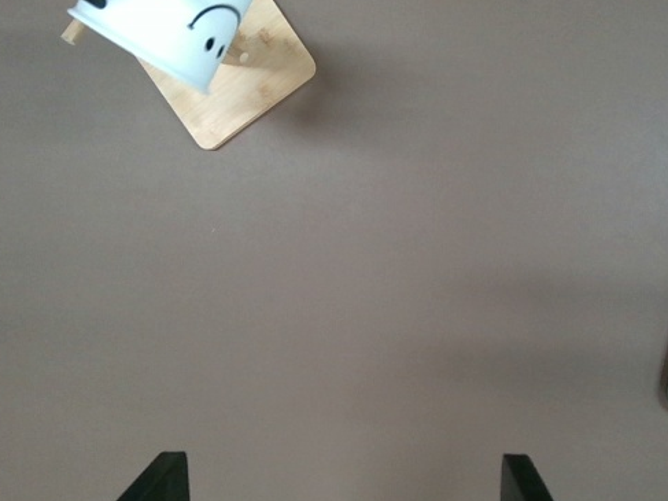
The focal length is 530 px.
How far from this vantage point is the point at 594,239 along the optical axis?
590 mm

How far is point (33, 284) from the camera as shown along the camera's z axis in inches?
26.51

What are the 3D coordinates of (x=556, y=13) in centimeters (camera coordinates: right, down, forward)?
(24.3, -25.9, 57.5)

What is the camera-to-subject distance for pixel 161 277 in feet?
2.147

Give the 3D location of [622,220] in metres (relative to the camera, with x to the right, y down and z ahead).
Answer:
(0.330, -0.035, 0.584)

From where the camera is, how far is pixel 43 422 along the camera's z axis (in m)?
0.688

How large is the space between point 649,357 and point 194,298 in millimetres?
548

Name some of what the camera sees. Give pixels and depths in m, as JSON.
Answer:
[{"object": "cup", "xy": [174, 8], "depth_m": 0.335}]

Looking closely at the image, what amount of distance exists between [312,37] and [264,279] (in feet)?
0.916

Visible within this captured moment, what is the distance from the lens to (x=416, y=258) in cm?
61.6

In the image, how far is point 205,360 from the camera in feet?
2.154

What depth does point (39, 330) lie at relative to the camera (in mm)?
678

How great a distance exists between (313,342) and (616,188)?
0.394 metres

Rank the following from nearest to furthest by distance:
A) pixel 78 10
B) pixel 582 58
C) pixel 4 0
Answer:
pixel 78 10, pixel 582 58, pixel 4 0

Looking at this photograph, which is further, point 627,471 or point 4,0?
point 4,0

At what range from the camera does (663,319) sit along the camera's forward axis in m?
0.586

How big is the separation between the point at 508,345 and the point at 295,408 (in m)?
0.269

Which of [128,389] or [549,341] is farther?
[128,389]
